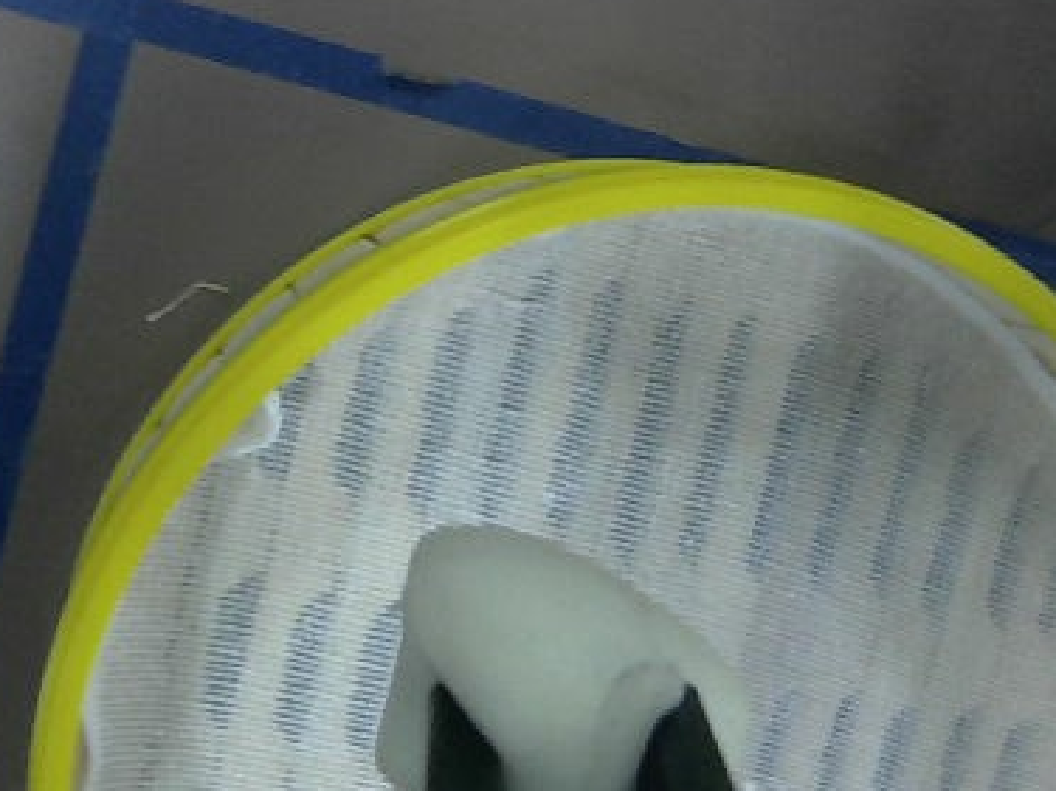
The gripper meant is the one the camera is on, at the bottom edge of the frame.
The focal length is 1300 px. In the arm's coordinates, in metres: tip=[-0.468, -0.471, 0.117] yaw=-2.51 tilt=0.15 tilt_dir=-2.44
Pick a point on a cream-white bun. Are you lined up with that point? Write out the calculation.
Cream-white bun: at (542, 705)
Spot straight below the gripper: (561, 767)
Error right in the image: about -0.006 m
Error up in the image: about 0.014 m
Image right, in the arm's axes = (cos(yaw), sin(yaw)) = (cos(-2.51), sin(-2.51)) = (-0.807, -0.590)
Image up, in the arm's axes = (-sin(yaw), cos(yaw)) = (0.590, -0.807)
Move = error right * image right + error up * image up = -0.006 * (-0.807, -0.590) + 0.014 * (0.590, -0.807) = (0.013, -0.008) m
Target = tip + move = (-0.468, -0.471) + (0.013, -0.008) = (-0.455, -0.479) m
Length of the move = sqrt(0.013^2 + (-0.008)^2) = 0.015 m
Lined up (within 0.02 m)? 0.015 < 0.02, so yes
